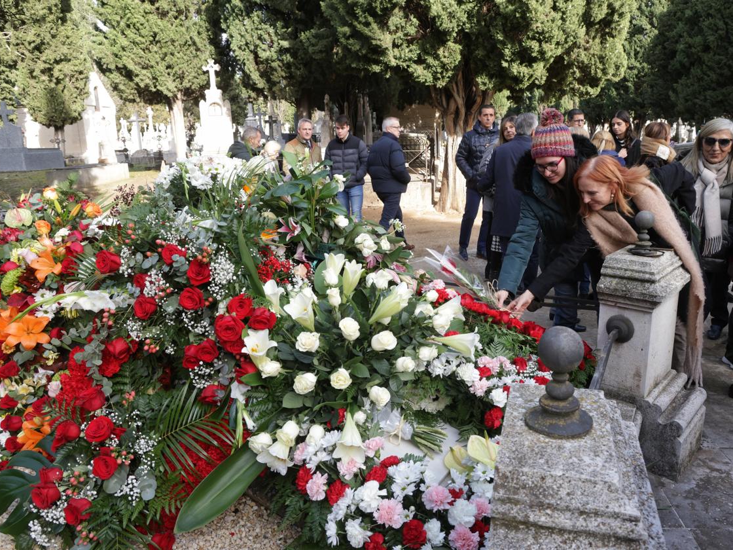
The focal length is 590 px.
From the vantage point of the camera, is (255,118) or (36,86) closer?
(255,118)

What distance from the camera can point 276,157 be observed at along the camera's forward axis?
4.16m

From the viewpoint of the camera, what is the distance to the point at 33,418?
2801mm

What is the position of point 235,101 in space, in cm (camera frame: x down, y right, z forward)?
(-1024, -773, 3474)

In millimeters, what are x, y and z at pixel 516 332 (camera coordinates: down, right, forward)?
(316, 820, 3201)

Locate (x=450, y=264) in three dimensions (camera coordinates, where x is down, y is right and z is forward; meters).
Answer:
(-0.06, 0.50, 3.50)

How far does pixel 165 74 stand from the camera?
83.0 feet

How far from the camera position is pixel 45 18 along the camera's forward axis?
2148 cm

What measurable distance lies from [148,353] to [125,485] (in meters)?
0.59

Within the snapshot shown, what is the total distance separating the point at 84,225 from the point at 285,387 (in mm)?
1779

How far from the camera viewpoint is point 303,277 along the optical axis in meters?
3.18

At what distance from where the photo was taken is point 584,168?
2948mm

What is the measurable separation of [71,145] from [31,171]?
12.1m

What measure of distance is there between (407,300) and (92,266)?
165 centimetres

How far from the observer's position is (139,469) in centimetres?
240

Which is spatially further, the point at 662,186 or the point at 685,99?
the point at 685,99

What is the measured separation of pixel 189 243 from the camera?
2704mm

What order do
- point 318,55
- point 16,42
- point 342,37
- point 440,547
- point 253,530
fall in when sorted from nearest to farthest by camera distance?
point 440,547, point 253,530, point 342,37, point 318,55, point 16,42

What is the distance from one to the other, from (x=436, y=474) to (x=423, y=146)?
706 inches

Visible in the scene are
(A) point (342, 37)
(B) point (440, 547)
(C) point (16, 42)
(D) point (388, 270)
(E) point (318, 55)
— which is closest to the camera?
(B) point (440, 547)

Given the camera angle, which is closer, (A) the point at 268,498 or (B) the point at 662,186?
(A) the point at 268,498

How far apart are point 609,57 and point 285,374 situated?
1242cm

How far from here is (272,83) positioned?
18.2 metres
